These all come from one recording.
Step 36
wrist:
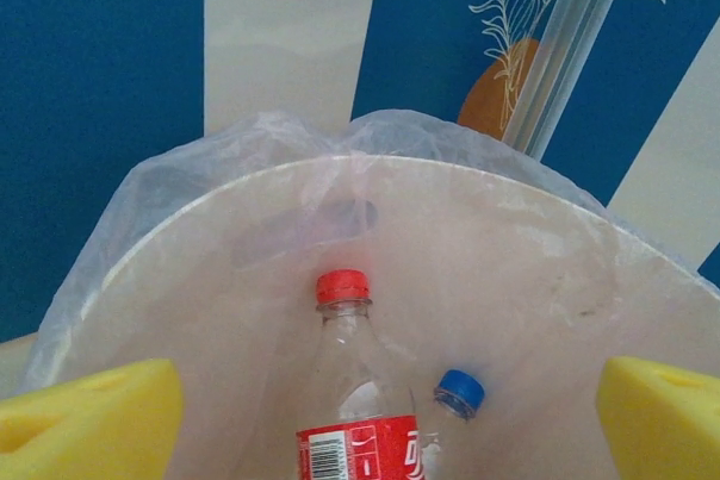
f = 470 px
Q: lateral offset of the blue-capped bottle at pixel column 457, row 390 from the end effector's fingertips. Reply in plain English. 48 millimeters right or so.
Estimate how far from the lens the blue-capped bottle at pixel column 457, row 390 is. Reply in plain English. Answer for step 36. Estimated at 315 millimeters.
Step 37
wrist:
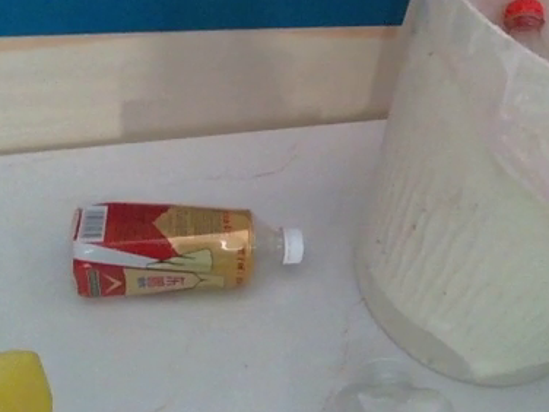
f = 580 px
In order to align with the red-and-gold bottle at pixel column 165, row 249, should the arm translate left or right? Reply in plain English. The answer is left.
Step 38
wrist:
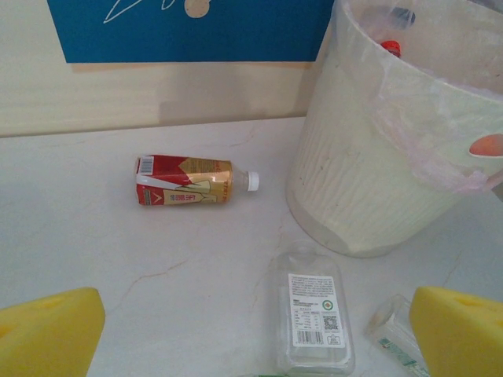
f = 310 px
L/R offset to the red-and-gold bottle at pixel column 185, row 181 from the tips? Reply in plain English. 99 millimeters left to line up with the red-and-gold bottle at pixel column 185, row 181.
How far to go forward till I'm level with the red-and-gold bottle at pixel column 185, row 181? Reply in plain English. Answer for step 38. 329 millimeters forward.
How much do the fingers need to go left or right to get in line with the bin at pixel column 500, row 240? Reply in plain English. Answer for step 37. Roughly 103 millimeters right for the bin at pixel column 500, row 240.
